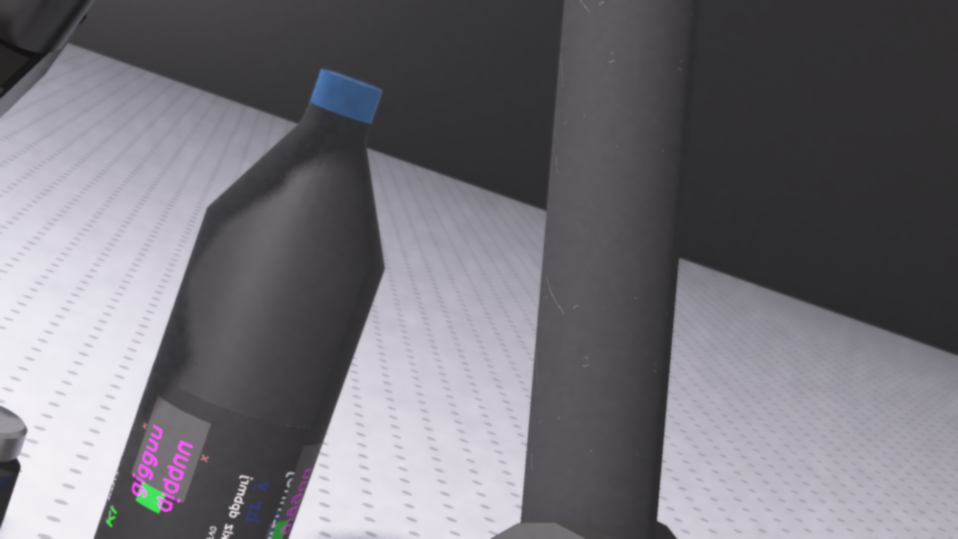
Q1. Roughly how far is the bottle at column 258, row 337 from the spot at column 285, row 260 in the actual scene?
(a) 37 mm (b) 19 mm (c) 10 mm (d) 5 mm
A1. a

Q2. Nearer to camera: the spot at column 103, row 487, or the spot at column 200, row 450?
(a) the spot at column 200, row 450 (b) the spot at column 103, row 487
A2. a

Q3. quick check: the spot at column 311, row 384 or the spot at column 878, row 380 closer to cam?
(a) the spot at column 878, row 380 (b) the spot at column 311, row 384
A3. b

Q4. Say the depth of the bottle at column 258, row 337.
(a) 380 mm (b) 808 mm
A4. b

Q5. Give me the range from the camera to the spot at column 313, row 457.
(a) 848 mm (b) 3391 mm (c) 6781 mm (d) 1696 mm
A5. a

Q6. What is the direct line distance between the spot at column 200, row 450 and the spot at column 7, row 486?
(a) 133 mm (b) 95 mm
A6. b

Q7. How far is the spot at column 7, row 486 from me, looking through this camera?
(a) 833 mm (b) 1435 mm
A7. a

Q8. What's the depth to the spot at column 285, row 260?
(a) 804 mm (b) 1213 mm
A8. a

